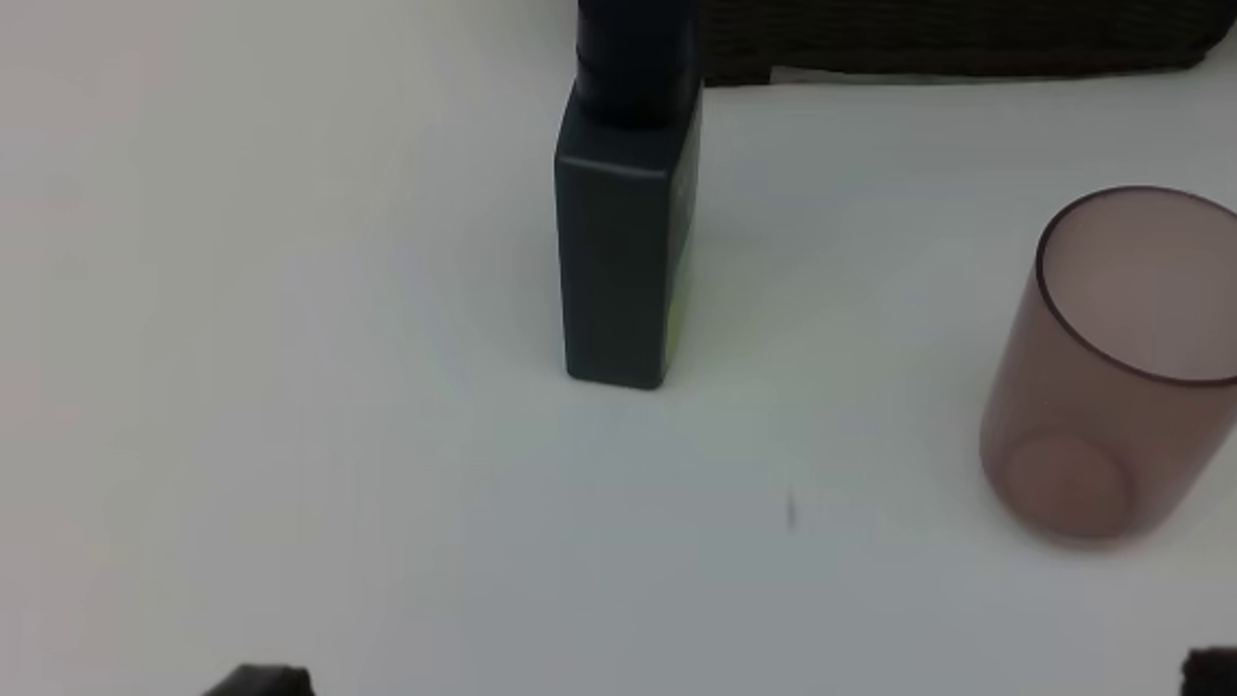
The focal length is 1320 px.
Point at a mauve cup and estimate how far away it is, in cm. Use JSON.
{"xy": [1161, 313], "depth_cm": 39.7}
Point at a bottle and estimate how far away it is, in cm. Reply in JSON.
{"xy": [627, 140], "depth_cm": 36.8}
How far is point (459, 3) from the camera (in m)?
0.579
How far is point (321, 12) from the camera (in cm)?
57.2
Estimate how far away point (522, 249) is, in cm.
48.9
